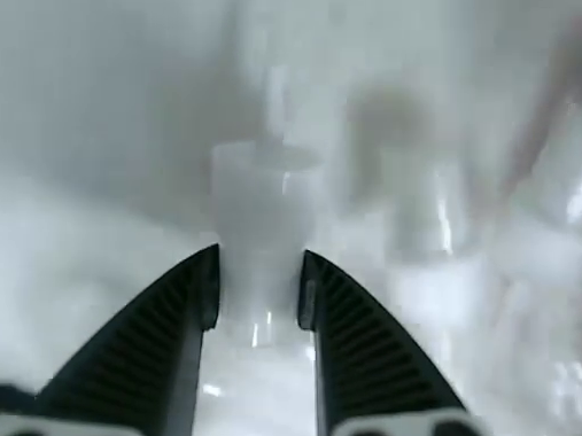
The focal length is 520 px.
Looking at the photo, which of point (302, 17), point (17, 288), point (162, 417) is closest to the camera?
point (162, 417)

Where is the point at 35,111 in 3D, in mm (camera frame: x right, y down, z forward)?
(-63, -26, 128)

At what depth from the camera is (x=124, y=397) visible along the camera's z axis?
8.5cm

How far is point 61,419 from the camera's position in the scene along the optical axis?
80 mm

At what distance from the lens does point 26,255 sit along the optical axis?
0.15 meters

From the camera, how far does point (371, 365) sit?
9.5cm

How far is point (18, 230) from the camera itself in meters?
0.15

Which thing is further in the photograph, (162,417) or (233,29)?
(233,29)

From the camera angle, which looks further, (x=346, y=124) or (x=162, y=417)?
(x=346, y=124)

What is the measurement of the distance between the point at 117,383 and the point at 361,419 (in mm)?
41

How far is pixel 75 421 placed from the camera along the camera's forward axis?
79mm

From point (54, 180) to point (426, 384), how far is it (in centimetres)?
10.6

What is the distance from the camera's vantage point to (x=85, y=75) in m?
0.12

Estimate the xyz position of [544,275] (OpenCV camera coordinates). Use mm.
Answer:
(69, 16, 143)

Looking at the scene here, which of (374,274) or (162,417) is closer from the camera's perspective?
(162,417)

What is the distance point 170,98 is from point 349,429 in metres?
0.09

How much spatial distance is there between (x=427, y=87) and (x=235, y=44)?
0.147 feet

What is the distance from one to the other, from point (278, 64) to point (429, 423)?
8.1 cm

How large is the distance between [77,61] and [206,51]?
0.03 m

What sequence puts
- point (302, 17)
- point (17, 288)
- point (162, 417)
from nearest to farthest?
point (162, 417) < point (302, 17) < point (17, 288)

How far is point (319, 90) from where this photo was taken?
121 mm

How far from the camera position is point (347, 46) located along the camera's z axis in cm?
11.7

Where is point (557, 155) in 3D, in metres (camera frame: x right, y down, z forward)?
(0.064, -0.015, 0.126)
